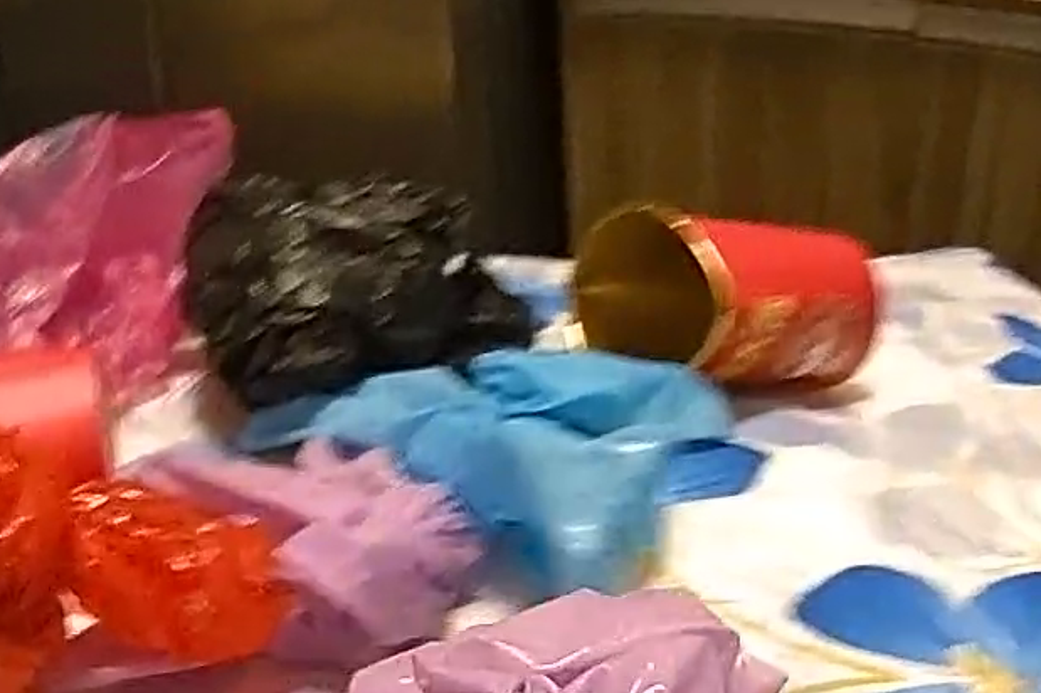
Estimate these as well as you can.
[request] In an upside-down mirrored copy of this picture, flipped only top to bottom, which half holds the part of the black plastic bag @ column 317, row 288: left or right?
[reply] Left.
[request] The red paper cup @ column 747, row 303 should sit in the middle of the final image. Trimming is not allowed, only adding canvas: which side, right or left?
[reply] Right.
